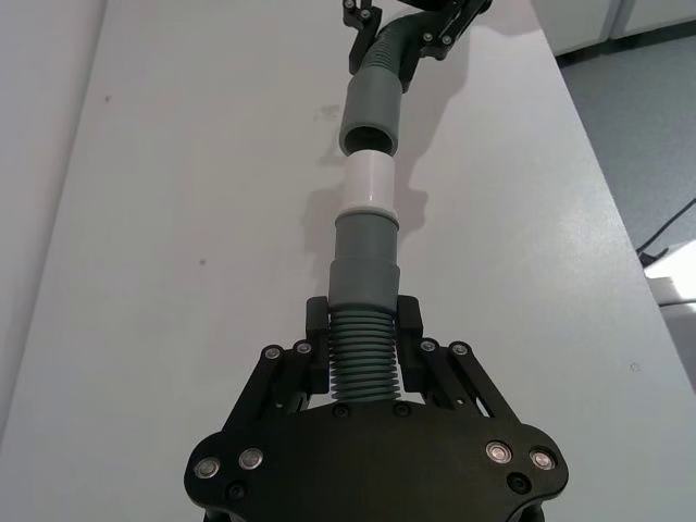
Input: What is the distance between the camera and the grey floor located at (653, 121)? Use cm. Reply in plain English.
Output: The range from the camera to the grey floor located at (653, 121) is 110.7 centimetres.
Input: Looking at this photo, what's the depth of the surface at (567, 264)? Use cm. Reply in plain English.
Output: In this image, the depth of the surface at (567, 264) is roughly 26.8 centimetres.
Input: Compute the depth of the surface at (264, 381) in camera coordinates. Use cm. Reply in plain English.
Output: Looking through the camera, the surface at (264, 381) is about 12.1 centimetres away.
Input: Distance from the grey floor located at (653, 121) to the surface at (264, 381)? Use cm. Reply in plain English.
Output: The vector from the surface at (264, 381) to the grey floor located at (653, 121) has a length of 134.7 centimetres.
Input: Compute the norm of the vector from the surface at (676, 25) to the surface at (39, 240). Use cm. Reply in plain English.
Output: The surface at (676, 25) and the surface at (39, 240) are 162.8 centimetres apart.
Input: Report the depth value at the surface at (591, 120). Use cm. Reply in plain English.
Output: The depth at the surface at (591, 120) is 114.9 centimetres.
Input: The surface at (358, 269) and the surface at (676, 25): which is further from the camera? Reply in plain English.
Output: When the surface at (358, 269) and the surface at (676, 25) are compared by camera distance, the farther is the surface at (676, 25).
